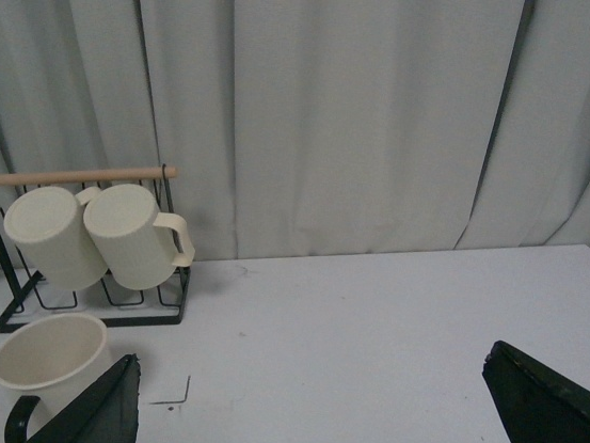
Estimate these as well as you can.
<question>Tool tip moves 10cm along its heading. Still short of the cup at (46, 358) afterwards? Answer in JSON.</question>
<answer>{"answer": true}</answer>
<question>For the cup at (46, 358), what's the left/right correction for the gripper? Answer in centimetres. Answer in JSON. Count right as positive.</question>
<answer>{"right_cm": -21.6}</answer>
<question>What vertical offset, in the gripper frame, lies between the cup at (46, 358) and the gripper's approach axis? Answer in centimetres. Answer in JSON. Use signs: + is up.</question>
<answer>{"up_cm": -21.5}</answer>
